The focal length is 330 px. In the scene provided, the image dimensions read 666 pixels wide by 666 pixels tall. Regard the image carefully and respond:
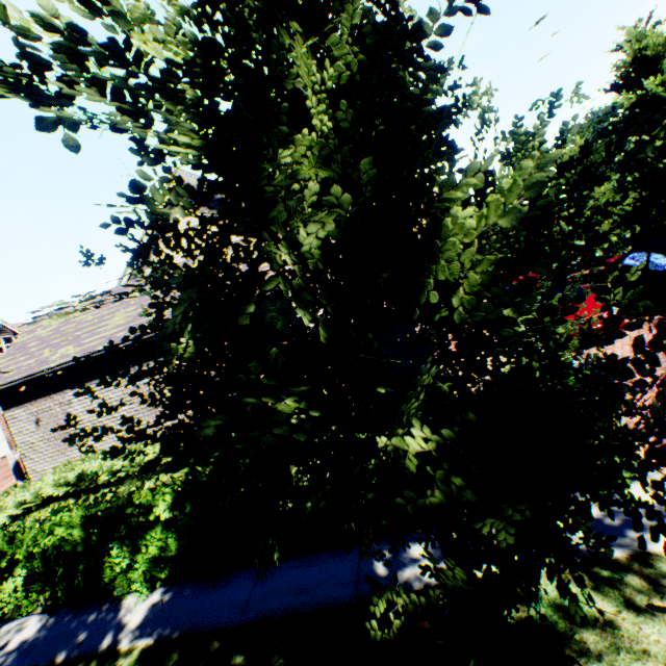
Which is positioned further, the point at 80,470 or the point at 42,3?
the point at 80,470

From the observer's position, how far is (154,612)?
5.53 m

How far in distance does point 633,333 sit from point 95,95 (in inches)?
475

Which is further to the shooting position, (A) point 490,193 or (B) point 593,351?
(B) point 593,351

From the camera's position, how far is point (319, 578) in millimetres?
5090

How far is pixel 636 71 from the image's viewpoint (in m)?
14.8

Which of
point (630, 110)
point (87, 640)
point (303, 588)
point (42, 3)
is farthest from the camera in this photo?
point (630, 110)

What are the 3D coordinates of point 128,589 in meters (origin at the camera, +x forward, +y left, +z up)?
(6.11, 3.75, -4.70)

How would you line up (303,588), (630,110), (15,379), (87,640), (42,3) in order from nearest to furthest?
(42,3), (303,588), (87,640), (15,379), (630,110)

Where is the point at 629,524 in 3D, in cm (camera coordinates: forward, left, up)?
(427, -379, -246)

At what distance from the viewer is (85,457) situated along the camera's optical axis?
1042 centimetres

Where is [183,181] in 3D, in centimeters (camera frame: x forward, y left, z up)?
(215, 96, 98)

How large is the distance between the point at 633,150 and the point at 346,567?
5876 mm

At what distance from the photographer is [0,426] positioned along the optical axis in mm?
23766

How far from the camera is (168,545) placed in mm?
5781

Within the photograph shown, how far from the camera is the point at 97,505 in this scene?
2133mm

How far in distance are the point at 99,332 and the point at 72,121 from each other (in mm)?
11009

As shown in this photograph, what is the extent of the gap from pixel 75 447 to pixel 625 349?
16013mm

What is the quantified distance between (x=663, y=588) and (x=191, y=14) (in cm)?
618

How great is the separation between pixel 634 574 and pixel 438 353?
12.1 feet

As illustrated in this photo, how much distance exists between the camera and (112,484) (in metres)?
9.73

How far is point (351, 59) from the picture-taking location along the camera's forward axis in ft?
4.94

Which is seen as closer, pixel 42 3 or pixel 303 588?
pixel 42 3
